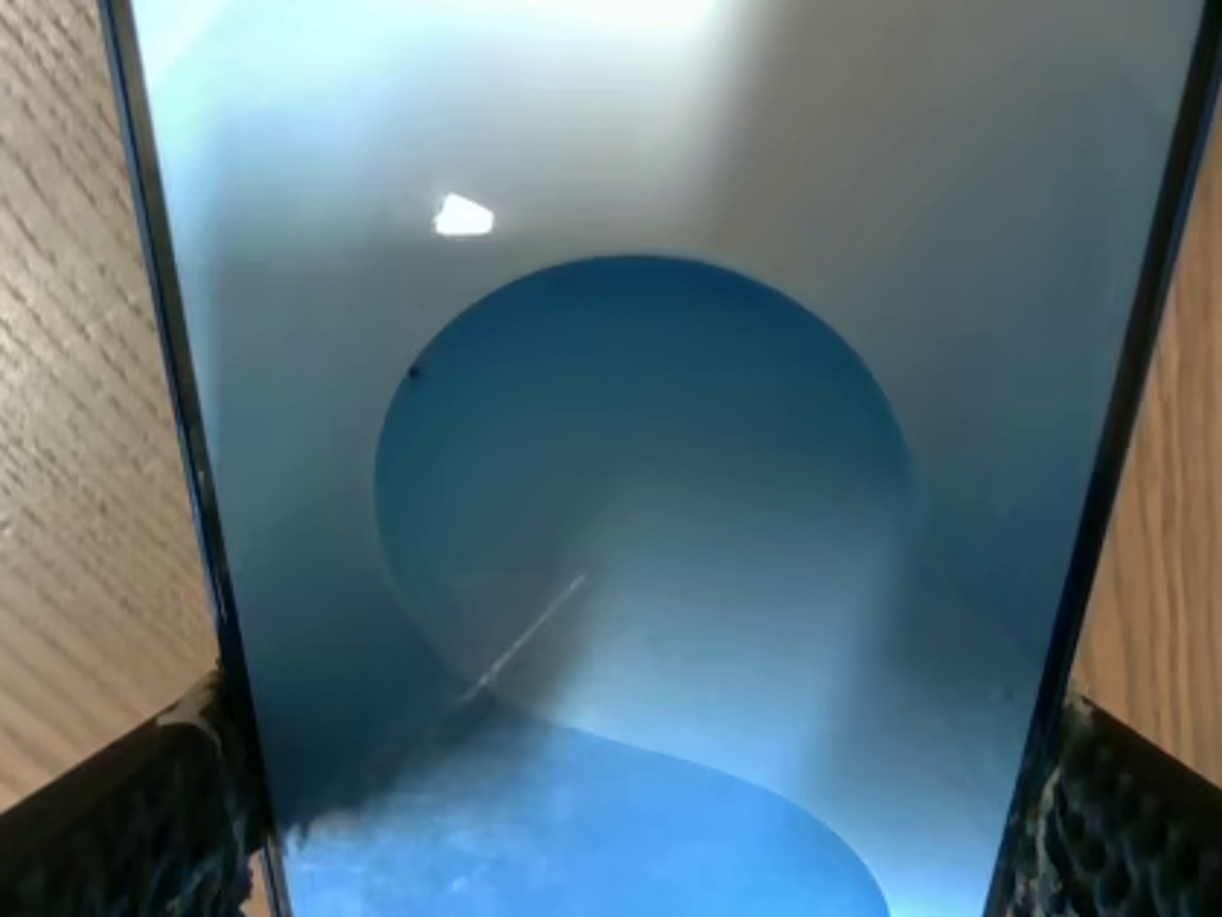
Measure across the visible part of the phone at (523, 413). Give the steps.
Actual size ≈ 7.7 cm
Opposite edges: (178, 413), (1133, 413)
Apparent size = 1133 - 178 = 955 px
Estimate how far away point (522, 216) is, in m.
0.069
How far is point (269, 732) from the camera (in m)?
0.088
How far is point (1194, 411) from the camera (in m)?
0.218
